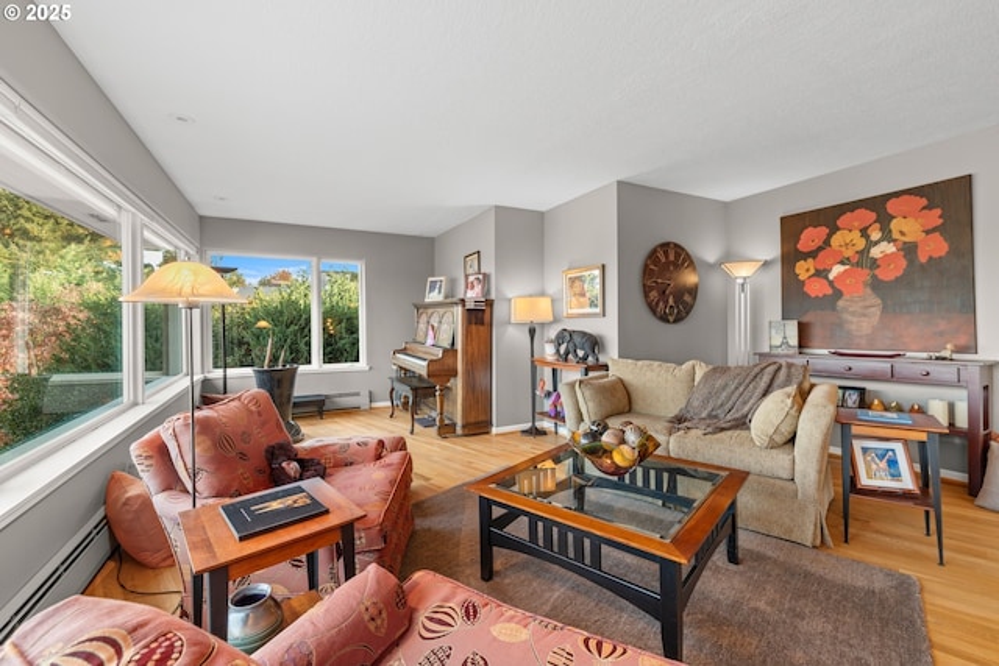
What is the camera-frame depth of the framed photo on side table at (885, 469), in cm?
236.1
